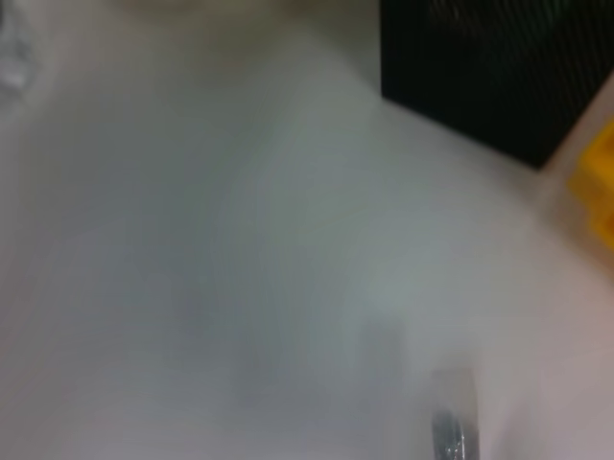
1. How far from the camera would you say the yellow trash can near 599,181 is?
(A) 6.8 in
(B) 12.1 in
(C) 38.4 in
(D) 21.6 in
(A)
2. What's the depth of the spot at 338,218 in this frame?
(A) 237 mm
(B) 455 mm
(A)
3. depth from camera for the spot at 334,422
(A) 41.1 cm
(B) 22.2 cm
(B)
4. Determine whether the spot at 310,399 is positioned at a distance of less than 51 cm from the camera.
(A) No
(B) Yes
(B)
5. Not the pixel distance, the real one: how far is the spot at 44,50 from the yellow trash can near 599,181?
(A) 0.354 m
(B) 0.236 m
(B)
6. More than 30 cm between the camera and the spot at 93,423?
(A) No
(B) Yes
(A)
